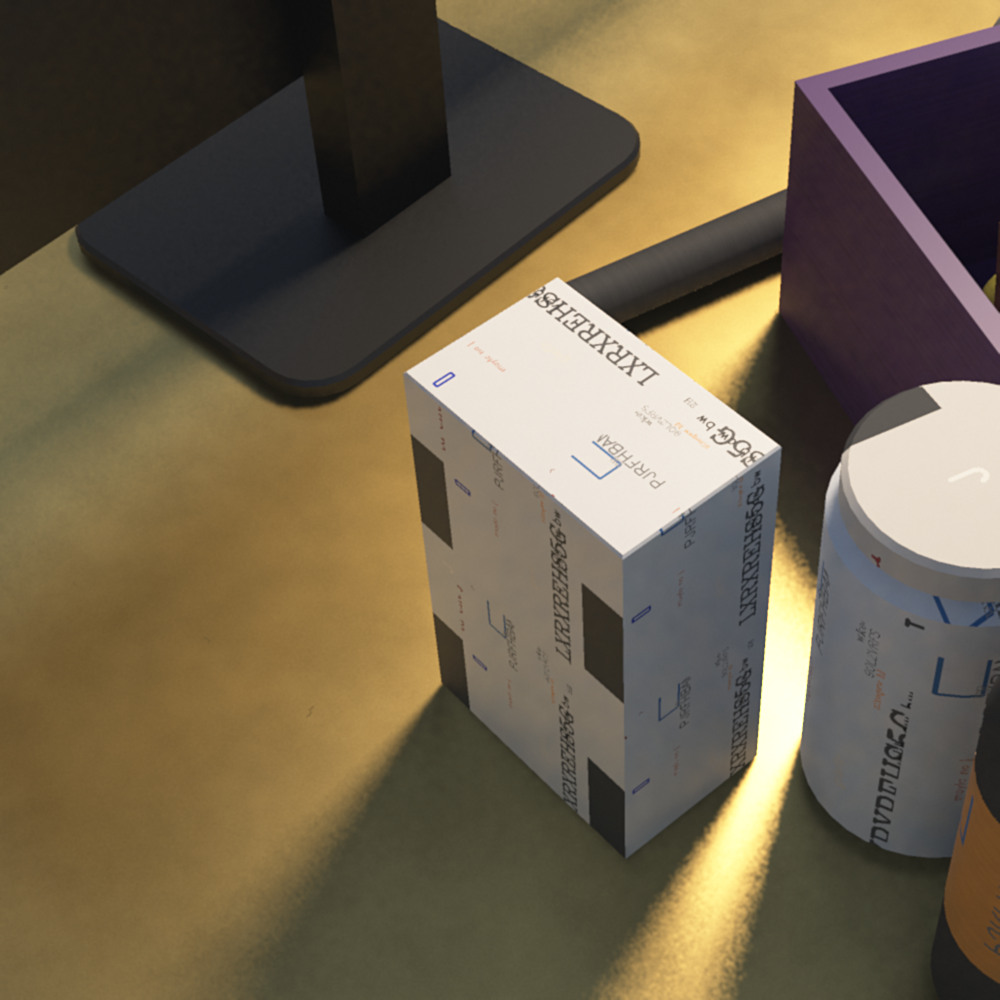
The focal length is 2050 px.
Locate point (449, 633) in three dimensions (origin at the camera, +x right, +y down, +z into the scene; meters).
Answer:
(-0.018, 0.046, 0.711)

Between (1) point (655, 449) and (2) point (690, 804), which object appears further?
(2) point (690, 804)

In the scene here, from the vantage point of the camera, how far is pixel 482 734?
0.73 m

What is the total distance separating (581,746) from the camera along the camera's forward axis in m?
0.67

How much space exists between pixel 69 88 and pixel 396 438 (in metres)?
0.19

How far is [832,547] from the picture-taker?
24.00 inches

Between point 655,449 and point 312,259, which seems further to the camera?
point 312,259

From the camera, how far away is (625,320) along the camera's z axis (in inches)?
33.65

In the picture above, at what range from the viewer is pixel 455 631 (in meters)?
0.70

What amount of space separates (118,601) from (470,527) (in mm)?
192

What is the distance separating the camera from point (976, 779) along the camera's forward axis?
22.54 inches

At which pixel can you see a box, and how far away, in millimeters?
(595, 558), 585 millimeters

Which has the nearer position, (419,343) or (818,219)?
(818,219)

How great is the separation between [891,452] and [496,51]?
43.6cm

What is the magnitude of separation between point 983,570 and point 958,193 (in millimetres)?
304

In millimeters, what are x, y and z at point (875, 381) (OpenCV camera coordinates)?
(144, -45, 783)

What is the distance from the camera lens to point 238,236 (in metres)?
0.90

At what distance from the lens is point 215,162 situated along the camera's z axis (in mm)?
930
